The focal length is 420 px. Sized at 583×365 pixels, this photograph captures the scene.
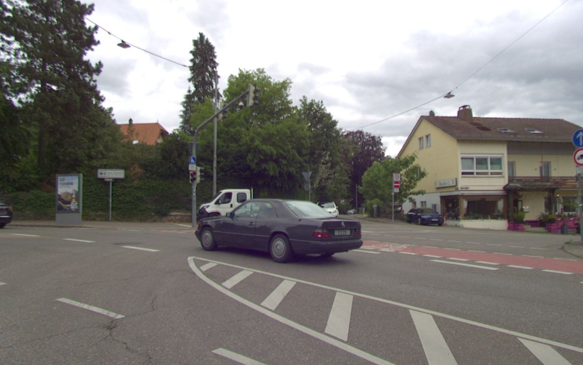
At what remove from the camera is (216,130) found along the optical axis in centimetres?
2994

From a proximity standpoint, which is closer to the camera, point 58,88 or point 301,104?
point 58,88

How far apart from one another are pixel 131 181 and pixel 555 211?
3381 cm

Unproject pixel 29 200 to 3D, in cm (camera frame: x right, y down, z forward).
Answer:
(-1567, 103, 2534)

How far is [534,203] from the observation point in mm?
37637

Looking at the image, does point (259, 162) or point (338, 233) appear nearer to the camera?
point (338, 233)

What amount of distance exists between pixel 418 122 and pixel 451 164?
7.00 meters

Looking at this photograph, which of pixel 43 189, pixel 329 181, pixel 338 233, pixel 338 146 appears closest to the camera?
pixel 338 233

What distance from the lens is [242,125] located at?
30573 millimetres

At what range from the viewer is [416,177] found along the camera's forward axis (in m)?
36.4

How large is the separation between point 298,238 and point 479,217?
1208 inches

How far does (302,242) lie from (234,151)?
68.5 ft

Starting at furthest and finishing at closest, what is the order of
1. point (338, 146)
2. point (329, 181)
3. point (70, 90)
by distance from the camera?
point (338, 146)
point (329, 181)
point (70, 90)

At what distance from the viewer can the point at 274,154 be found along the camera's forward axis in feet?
92.4

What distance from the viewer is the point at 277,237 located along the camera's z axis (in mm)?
9021

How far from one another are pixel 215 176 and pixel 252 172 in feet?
8.35

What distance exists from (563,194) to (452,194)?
10958 mm

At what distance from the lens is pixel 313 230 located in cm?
835

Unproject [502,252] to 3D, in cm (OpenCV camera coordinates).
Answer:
(598, 192, 1205)

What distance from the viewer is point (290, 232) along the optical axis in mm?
8744

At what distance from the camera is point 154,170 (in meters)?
27.4

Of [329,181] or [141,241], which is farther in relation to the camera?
[329,181]

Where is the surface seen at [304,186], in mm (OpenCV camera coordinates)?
(975, 329, 31338)
